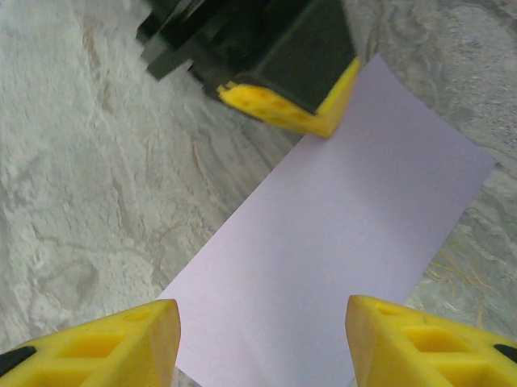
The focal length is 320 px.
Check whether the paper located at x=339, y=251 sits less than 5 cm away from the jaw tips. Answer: no
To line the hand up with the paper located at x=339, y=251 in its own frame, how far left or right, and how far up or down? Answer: 4.4 cm to the right, 3.3 cm down
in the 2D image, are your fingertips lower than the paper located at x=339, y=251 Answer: yes
